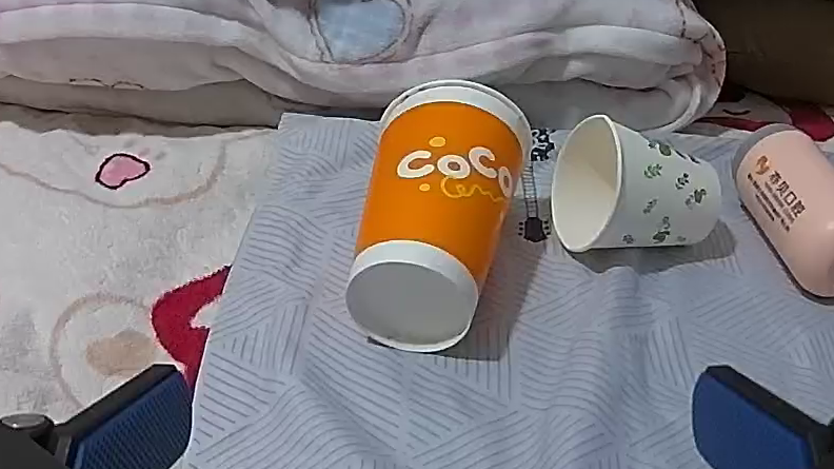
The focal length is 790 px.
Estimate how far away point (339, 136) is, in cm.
52.4
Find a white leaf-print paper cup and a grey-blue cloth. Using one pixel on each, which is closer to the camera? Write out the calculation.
White leaf-print paper cup: at (624, 188), depth: about 39.6 cm
Grey-blue cloth: at (531, 453), depth: about 31.8 cm
Comparison: 31.8 < 39.6
Closer to the camera: grey-blue cloth
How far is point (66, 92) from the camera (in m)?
0.52
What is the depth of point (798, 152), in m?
0.45
